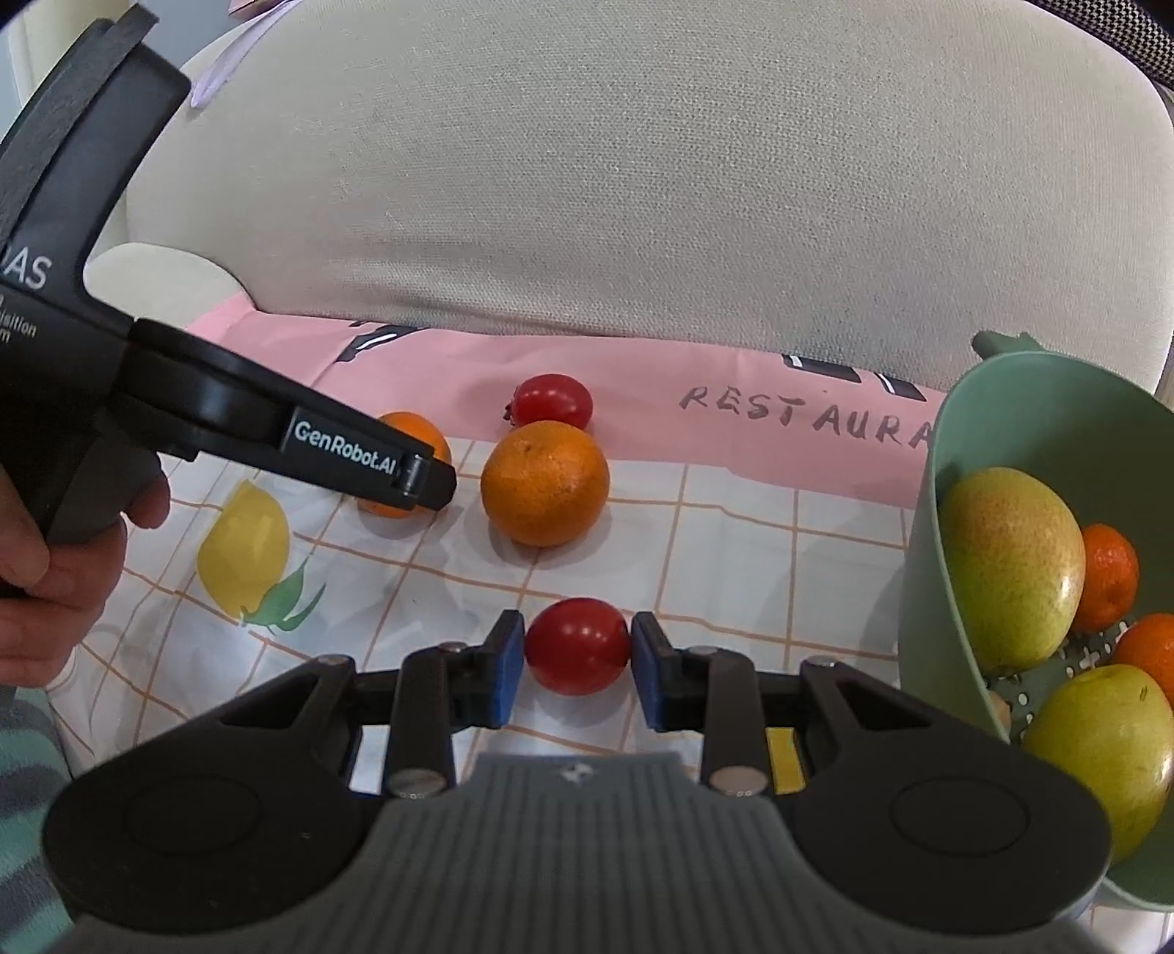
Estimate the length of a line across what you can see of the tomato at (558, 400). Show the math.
True size: about 3.6 cm
Edge pixels: (510, 399), (592, 402)
Apparent size = sqrt((592 - 510)^2 + (402 - 399)^2) = 82 px
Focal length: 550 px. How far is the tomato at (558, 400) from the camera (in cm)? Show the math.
Depth = focal length * true size / apparent size = 550 * 3.6 / 82 = 24.1 cm
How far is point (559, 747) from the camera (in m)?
0.158
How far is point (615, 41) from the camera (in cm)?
23.6
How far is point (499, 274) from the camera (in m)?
0.328
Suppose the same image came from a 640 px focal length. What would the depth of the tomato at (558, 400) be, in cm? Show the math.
Depth = focal length * true size / apparent size = 640 * 3.6 / 82 = 28.1 cm
